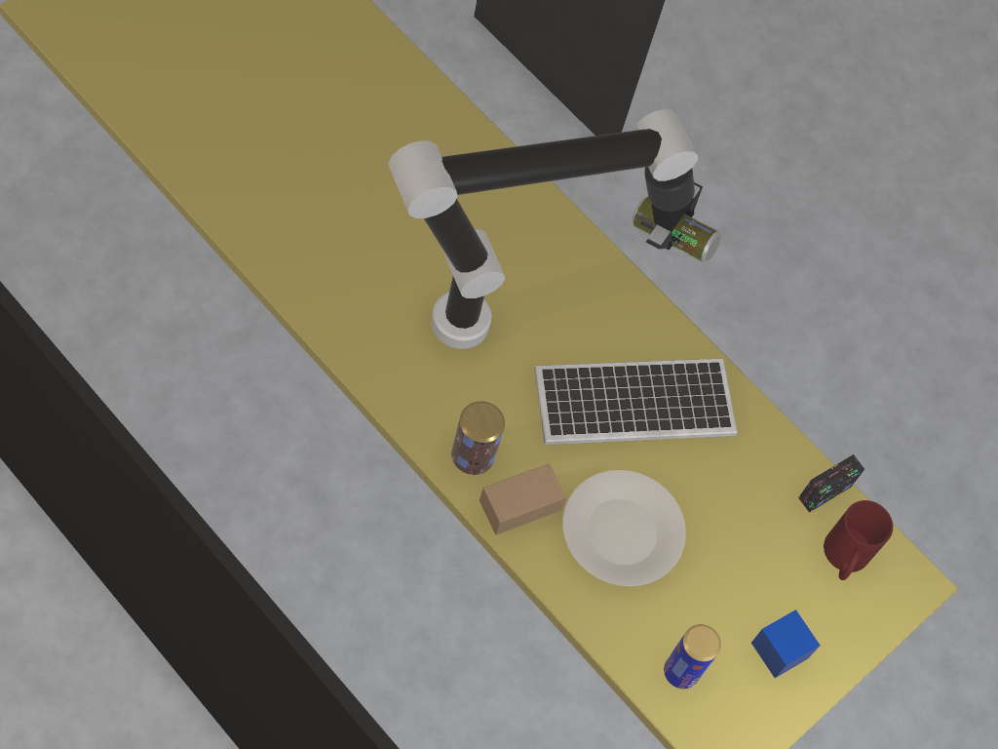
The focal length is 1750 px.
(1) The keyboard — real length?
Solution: About 1.0 ft, I think.
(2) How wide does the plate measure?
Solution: 0.6 ft wide.
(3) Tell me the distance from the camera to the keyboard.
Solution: 8.8 ft, roughly.
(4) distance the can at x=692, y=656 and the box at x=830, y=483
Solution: approx 1.3 ft
